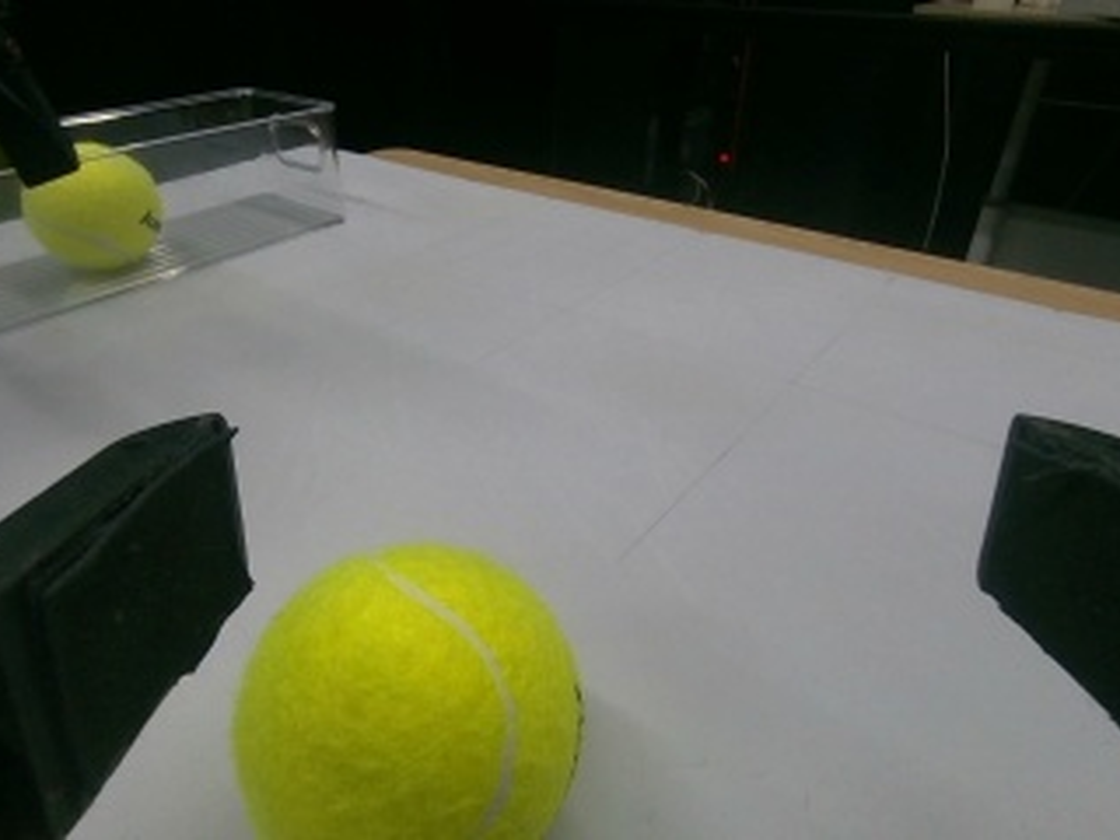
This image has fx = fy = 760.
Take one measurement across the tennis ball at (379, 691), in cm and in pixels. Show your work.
True size ≈ 5.8 cm
Edge pixels: (243, 691), (575, 691)
Size in pixels = 575 - 243 = 332 px
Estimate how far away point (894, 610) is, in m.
0.213
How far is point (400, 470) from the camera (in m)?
0.269
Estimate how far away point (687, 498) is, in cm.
25.6
